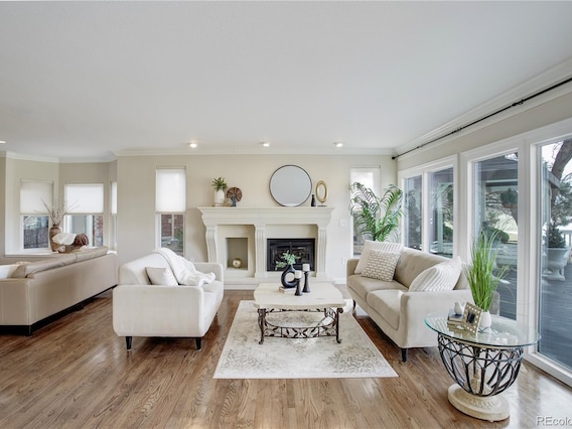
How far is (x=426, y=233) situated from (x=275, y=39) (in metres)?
3.97

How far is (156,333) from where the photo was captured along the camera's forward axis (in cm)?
290

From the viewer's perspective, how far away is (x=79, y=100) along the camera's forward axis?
3.14 metres

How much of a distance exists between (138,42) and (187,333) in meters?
2.50

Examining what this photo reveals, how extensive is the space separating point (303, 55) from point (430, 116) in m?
2.25

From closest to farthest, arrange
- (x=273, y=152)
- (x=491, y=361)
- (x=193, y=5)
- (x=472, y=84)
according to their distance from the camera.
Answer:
1. (x=193, y=5)
2. (x=491, y=361)
3. (x=472, y=84)
4. (x=273, y=152)

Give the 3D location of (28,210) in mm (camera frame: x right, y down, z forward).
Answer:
(-5376, -73, 6132)

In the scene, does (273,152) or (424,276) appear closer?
(424,276)

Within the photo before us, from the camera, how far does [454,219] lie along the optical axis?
157 inches

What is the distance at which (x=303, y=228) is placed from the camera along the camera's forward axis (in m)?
5.80

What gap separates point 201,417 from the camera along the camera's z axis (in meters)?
2.00

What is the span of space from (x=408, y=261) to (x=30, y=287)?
14.8 ft

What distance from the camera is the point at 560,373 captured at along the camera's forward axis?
250 centimetres

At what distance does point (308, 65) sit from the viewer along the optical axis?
2.42 meters

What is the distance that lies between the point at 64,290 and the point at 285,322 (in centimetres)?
290

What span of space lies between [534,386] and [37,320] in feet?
16.2

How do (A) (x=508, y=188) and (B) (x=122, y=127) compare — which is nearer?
(A) (x=508, y=188)

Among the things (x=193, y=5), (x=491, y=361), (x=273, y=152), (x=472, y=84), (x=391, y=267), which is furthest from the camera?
(x=273, y=152)

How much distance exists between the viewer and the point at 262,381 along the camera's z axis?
2.45m

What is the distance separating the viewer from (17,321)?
3273 millimetres

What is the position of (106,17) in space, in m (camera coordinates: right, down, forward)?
(-1.09, -1.19, 1.78)

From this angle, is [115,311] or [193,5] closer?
[193,5]

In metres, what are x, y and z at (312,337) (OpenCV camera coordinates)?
(0.29, 1.34, 3.26)
